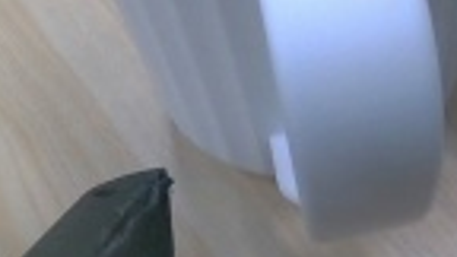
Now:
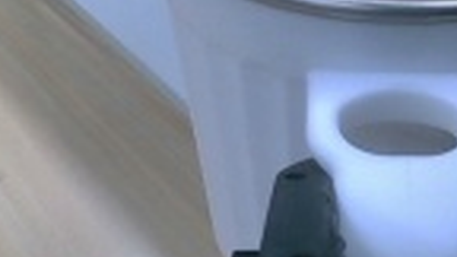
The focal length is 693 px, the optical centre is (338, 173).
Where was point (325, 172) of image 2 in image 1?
moved
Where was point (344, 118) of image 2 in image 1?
moved
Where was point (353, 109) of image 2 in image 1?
moved
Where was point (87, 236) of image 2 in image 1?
out of view
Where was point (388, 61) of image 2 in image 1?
moved
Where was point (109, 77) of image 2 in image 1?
out of view
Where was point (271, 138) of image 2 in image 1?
moved
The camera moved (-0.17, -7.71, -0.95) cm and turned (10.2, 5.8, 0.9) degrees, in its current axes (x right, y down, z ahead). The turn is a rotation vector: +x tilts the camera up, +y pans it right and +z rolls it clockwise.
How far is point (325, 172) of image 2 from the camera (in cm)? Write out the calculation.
In image 1: it moved, so can't triangulate
Estimated depth ~ 9.2 cm
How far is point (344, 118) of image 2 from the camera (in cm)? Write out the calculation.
In image 1: it moved, so can't triangulate
Estimated depth ~ 9.6 cm
